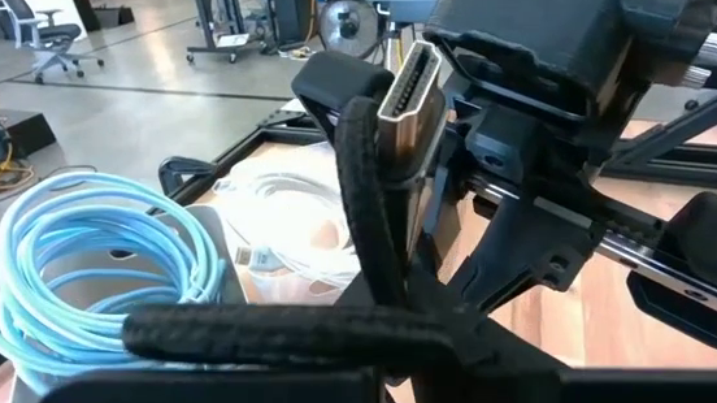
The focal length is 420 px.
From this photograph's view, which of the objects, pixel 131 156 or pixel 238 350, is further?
pixel 131 156

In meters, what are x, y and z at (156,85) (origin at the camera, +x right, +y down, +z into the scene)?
(-1.941, -1.116, 4.026)

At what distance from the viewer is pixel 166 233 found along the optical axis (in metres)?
0.346

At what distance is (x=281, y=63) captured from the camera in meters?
4.316

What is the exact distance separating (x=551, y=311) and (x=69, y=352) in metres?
0.342

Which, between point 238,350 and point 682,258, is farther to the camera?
point 682,258

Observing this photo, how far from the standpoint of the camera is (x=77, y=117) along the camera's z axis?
3467mm

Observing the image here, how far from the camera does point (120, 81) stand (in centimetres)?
419.4

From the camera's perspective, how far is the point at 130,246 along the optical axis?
34.9 cm

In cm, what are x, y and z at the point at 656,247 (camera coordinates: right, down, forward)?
(9.5, 1.5, 13.4)

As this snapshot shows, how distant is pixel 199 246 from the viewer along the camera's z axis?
1.108 feet

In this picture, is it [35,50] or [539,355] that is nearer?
[539,355]

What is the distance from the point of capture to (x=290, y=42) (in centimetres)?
446.1

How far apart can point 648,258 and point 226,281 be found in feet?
0.960

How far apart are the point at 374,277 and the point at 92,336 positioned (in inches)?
9.04

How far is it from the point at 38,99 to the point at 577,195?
498.8 cm

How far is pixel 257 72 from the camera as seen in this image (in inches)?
161.62

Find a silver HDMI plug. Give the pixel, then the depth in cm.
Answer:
[407,90], 9.5 cm
